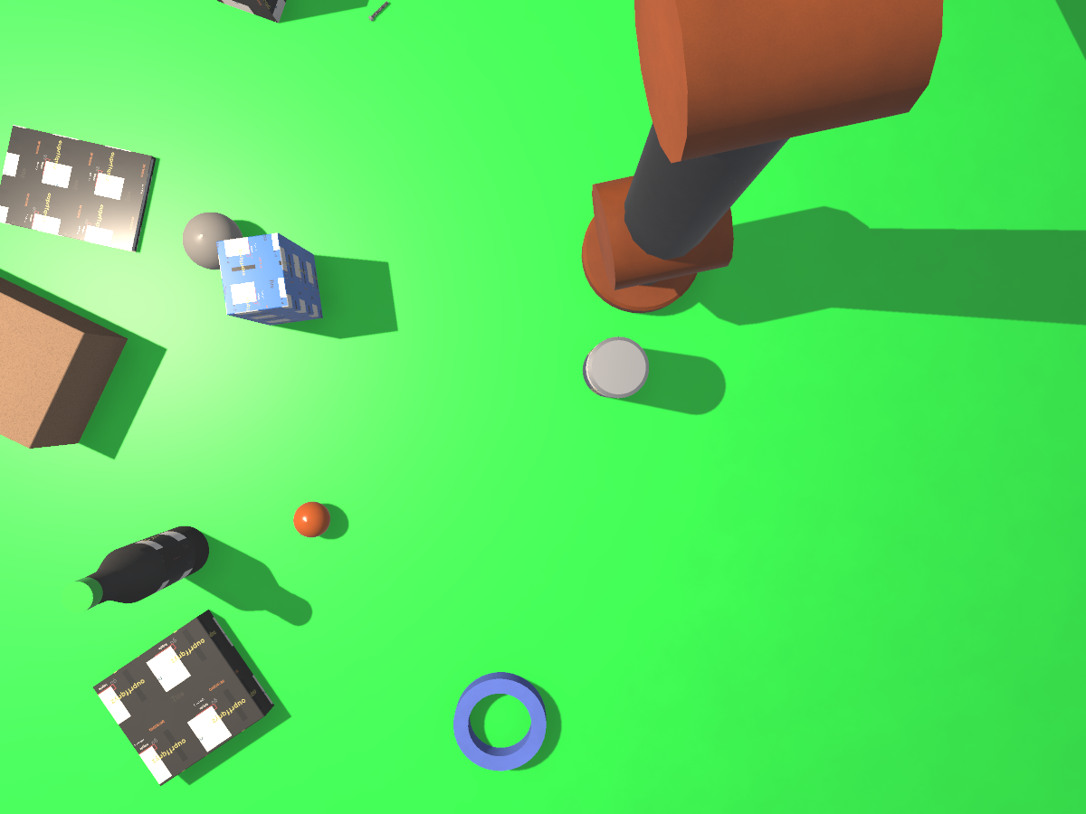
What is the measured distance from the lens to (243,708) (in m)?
0.968

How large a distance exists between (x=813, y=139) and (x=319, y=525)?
0.751 meters

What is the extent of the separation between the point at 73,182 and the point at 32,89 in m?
0.127

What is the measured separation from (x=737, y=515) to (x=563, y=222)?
0.414 metres

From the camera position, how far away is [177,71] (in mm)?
992

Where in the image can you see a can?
[615, 368]

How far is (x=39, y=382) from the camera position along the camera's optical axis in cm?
90.2

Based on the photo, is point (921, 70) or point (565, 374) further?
point (565, 374)

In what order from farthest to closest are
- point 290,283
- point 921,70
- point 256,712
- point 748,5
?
point 256,712
point 290,283
point 921,70
point 748,5

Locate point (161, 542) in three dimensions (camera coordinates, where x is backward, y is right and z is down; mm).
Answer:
(-910, -424, 150)

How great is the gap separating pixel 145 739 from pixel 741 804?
72.2 cm

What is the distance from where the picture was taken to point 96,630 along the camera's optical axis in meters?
1.003

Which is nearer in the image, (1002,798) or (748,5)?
(748,5)

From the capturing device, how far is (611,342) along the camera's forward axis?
0.875m

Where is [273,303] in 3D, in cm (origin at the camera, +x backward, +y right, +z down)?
(-86.0, -28.3, -10.9)

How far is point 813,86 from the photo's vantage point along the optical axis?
37.4cm

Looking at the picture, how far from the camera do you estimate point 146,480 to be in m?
1.000

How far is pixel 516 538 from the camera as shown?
1001 millimetres
